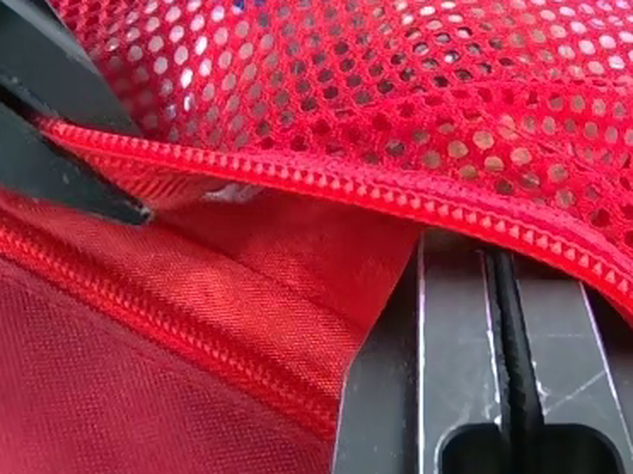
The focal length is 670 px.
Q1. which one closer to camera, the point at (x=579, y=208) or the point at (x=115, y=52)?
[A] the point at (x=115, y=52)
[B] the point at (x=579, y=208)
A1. [B]

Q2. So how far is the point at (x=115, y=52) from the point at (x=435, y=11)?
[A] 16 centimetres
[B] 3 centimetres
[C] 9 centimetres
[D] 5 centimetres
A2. [D]

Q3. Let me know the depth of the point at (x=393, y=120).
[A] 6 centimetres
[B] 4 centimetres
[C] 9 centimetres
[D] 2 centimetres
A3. [C]

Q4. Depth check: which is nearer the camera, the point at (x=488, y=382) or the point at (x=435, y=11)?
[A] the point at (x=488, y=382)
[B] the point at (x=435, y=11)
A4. [A]

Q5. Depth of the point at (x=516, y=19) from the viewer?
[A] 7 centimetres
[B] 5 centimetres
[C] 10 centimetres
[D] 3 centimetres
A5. [C]

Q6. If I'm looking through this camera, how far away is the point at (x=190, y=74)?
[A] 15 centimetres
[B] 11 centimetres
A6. [B]

